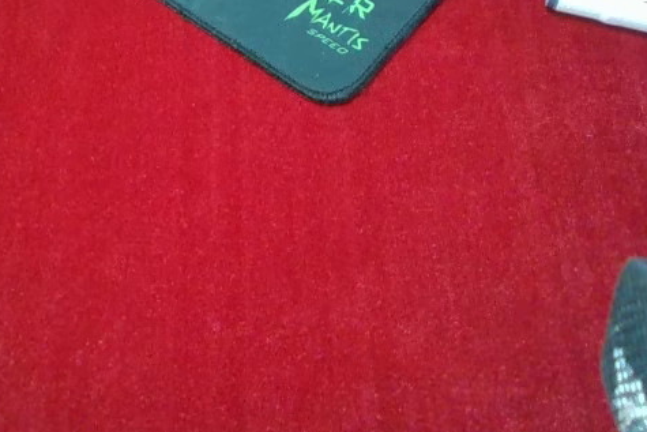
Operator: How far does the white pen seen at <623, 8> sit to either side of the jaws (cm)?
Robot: 19 centimetres to the right
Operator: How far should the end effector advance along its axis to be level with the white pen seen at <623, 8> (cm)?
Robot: 30 centimetres
